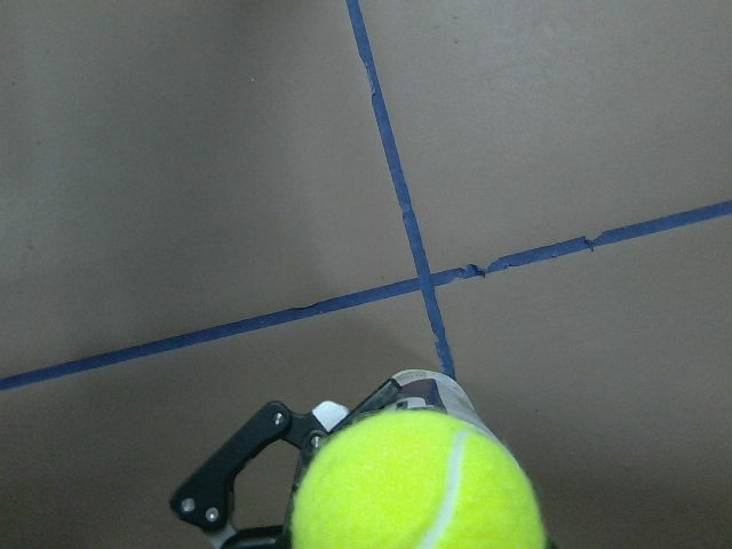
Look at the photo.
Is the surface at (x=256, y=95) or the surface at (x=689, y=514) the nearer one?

the surface at (x=689, y=514)

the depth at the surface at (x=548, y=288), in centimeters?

40.5 centimetres

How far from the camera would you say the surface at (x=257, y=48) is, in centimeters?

45.5 centimetres

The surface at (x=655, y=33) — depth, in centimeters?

41.7 centimetres

